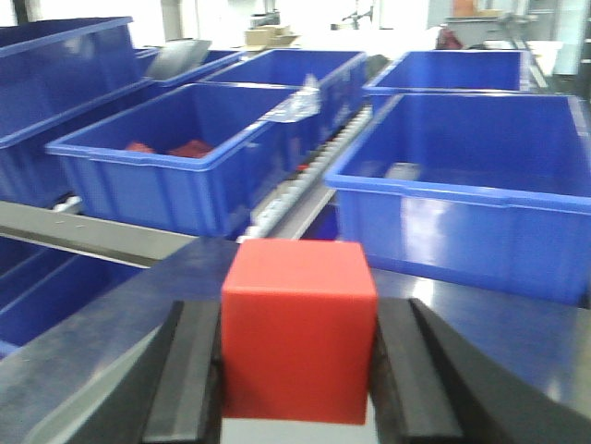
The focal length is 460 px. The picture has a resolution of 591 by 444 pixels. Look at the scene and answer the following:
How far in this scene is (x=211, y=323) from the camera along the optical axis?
105 mm

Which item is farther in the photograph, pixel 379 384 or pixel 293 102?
pixel 293 102

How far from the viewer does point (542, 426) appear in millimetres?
66

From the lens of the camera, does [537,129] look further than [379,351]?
Yes

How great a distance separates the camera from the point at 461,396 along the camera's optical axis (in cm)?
7.9

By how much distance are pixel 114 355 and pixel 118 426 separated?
0.494 meters

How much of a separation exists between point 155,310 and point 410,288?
0.334 m

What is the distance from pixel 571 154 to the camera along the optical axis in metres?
0.785

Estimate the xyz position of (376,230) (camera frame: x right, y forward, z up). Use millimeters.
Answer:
(116, 658, -36)

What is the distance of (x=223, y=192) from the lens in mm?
758

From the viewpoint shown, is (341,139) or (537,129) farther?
(341,139)

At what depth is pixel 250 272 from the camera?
10.5 cm

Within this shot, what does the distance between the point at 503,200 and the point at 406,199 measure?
117mm

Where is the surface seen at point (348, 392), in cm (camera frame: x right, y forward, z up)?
(1.3, 10.9, -4.4)

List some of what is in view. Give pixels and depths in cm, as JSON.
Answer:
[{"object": "red block", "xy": [297, 327], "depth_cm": 10.1}, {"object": "steel tabletop", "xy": [139, 306], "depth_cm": 60.2}]

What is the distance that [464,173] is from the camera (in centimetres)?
99.0

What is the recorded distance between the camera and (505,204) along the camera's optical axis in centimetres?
57.1

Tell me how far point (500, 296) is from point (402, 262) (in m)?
0.134
